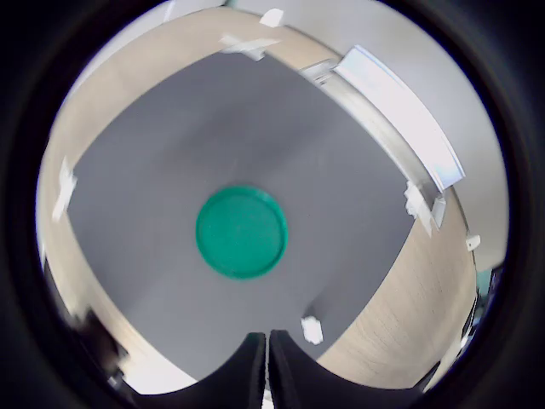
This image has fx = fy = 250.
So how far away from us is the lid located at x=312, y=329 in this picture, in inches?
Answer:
7.9 in, roughly.
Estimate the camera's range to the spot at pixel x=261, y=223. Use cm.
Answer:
Approximately 22.7 cm.
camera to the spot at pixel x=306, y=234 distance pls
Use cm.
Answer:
Roughly 23.9 cm from the viewpoint.
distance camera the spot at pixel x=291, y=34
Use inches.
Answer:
About 13.0 in.
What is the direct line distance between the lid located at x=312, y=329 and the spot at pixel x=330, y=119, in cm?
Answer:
My estimate is 24.7 cm.
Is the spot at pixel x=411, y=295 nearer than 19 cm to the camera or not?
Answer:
No.
